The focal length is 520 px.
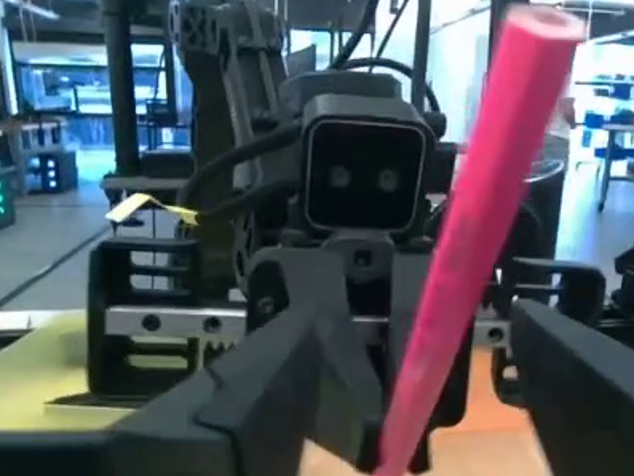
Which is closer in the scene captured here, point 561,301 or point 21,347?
point 561,301

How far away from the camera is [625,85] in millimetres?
4724

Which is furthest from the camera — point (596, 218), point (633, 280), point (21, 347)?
point (596, 218)

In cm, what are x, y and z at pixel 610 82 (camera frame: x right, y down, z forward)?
(287.8, -152.8, 476.3)

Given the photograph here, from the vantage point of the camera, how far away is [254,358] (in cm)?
7.9

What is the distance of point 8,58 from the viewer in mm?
5200

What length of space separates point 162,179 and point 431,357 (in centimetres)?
107.0

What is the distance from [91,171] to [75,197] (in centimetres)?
33.7

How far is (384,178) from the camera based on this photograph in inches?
7.77

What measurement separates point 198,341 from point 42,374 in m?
0.464

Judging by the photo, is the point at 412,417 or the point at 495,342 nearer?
the point at 412,417

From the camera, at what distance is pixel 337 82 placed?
246 mm

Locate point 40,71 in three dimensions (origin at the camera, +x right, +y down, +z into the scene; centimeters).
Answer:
(-267.3, -162.9, 529.5)

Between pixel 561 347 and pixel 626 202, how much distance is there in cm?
540.0

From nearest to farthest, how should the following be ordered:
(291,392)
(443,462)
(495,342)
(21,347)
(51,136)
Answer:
1. (291,392)
2. (495,342)
3. (443,462)
4. (21,347)
5. (51,136)

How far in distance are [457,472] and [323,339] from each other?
0.363 m

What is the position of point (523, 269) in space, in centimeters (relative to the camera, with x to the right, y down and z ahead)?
(8.0, 1.2, 19.4)

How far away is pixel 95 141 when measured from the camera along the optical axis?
5710 mm

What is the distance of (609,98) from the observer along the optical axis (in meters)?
4.787

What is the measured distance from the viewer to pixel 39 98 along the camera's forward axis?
534.2 centimetres

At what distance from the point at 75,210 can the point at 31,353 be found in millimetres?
5150

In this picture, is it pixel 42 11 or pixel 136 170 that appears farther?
pixel 42 11

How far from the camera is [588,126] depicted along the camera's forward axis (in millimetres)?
4878
